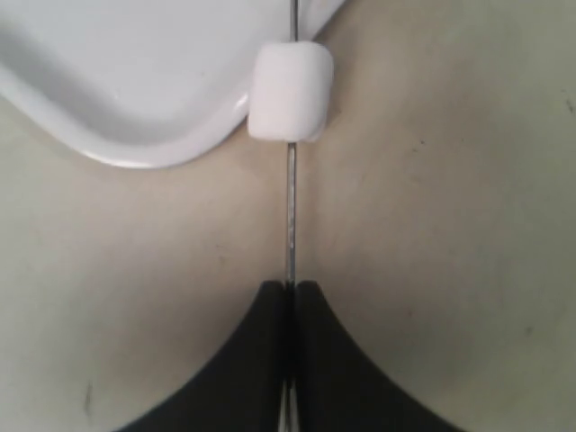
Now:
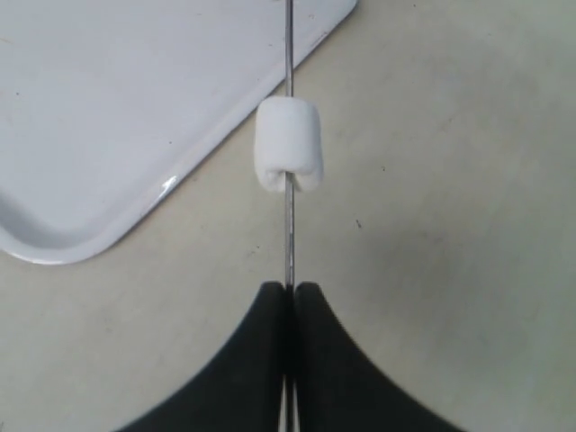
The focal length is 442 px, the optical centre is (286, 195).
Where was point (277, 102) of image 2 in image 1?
moved
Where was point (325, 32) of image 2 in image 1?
out of view
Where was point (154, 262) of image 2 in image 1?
[280, 166]
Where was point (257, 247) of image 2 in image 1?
[426, 146]
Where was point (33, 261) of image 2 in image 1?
[115, 163]
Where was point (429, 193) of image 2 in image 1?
out of view
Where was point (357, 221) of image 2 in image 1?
[573, 106]
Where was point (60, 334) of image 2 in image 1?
[162, 267]
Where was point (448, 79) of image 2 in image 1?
out of view
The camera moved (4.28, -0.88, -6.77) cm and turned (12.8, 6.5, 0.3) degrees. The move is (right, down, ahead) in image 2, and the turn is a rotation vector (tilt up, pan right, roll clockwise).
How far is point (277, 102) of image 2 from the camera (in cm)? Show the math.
Same point in image 1: it moved, so can't triangulate
Depth by eye ≈ 11.0 cm
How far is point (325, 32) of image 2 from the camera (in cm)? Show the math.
Same point in image 1: out of view, so can't triangulate
Depth by eye ≈ 27.5 cm
